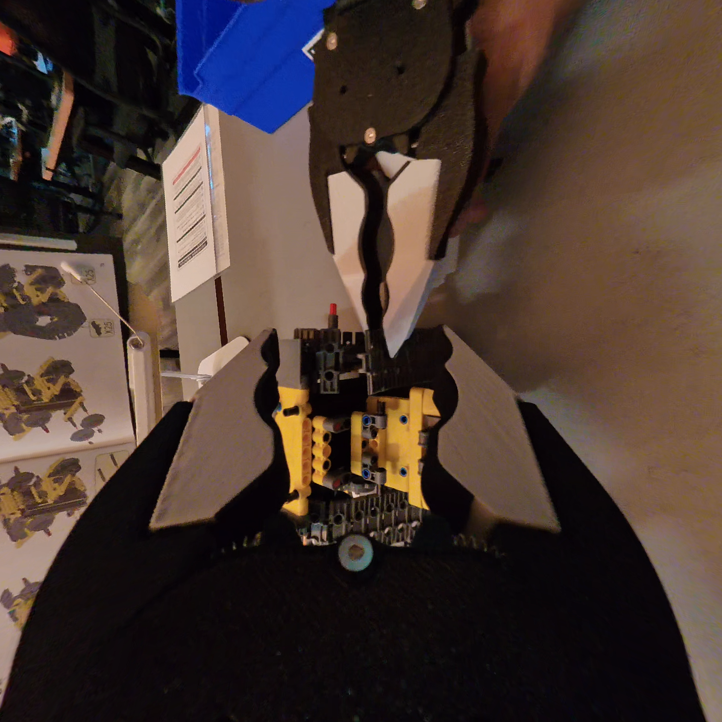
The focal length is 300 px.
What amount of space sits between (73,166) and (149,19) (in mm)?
3156

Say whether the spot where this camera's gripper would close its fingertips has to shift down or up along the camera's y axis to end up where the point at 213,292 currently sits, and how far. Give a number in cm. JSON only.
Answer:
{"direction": "up", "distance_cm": 9.4}

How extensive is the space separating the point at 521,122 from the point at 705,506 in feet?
0.834

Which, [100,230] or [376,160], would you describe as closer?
[376,160]

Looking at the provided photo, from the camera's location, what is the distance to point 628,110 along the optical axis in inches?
6.87

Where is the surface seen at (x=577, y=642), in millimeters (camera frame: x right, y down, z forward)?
(30, 39, 42)

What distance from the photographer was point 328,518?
0.182 m

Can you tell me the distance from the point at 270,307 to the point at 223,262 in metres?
0.141

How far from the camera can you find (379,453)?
18.6cm

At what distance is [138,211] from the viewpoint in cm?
286.5

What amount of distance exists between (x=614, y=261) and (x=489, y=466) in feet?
0.593

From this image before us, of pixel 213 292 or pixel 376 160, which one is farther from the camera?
pixel 213 292

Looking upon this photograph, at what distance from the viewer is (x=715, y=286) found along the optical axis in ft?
0.507

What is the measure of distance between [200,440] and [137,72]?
2291mm

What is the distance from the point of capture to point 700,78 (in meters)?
0.157

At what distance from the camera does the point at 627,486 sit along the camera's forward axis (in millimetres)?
176

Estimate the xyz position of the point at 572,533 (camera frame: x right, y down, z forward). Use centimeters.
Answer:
(4.1, 3.4, 5.9)

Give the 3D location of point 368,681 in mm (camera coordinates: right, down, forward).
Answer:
(1, 41, 39)

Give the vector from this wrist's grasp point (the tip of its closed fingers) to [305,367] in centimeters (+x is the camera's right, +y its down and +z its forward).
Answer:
(-3.2, 1.8, 2.1)

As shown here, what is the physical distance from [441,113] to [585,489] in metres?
0.140

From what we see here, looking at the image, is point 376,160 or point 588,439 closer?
point 376,160

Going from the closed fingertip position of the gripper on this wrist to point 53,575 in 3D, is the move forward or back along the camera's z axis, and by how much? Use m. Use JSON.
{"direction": "back", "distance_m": 0.100}

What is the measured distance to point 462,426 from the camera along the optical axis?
0.269 ft

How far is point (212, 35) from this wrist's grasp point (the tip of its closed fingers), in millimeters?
419

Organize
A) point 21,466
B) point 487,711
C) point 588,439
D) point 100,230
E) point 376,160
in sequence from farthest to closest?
point 100,230 → point 21,466 → point 588,439 → point 376,160 → point 487,711

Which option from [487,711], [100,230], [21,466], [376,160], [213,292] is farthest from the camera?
[100,230]

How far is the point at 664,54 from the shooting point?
0.542 feet
